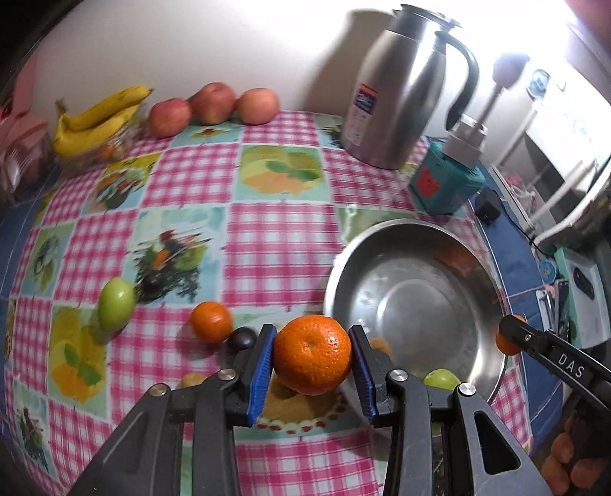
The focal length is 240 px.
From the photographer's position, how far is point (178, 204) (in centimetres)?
24.4

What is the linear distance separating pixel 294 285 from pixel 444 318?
175mm

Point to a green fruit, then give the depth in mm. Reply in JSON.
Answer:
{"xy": [116, 304], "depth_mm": 154}

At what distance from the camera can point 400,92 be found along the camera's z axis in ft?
0.740

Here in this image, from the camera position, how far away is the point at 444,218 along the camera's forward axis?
12.27 inches

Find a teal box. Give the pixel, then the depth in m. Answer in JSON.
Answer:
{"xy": [443, 183], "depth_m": 0.259}

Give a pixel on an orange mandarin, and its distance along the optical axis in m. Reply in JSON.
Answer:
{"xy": [312, 366], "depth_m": 0.091}

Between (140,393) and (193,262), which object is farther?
(193,262)

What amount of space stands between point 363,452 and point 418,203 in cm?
32.3

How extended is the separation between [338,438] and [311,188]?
278 mm

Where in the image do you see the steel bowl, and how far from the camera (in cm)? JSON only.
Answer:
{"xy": [477, 275], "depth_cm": 24.3}

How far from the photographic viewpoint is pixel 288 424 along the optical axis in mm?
167

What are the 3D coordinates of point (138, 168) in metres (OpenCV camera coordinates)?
(-0.258, -0.151, 0.260)

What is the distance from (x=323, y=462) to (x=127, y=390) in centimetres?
19.1

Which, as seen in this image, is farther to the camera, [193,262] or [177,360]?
[193,262]

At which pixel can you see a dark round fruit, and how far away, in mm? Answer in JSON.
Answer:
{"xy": [241, 337], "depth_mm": 175}

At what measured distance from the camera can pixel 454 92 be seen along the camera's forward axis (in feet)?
1.089

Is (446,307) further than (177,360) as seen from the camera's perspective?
Yes

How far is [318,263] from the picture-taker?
9.41 inches

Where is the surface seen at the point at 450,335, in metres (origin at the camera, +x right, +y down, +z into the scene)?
(0.162, 0.076, 0.227)

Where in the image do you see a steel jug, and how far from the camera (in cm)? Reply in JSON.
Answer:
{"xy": [397, 88], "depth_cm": 22.2}

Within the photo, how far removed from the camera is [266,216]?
0.255m

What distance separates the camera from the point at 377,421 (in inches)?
2.39
